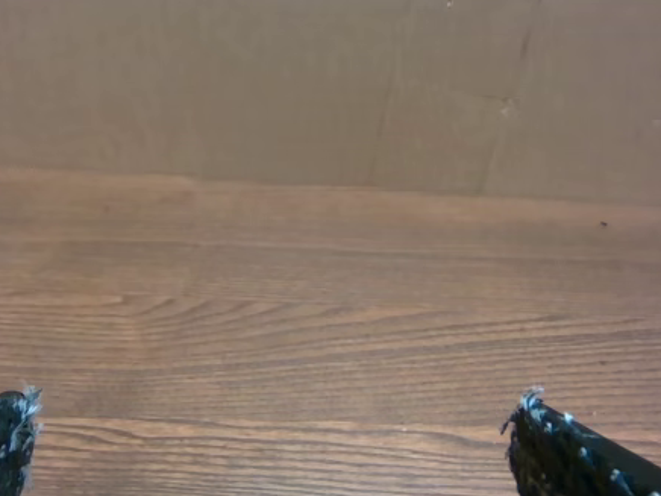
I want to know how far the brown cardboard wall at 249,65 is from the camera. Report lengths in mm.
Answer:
544
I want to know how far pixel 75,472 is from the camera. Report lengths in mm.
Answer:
249
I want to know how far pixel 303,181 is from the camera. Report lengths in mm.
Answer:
622
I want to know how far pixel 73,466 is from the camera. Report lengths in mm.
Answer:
251
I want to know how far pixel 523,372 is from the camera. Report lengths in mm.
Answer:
372
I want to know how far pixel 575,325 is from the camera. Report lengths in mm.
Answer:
433
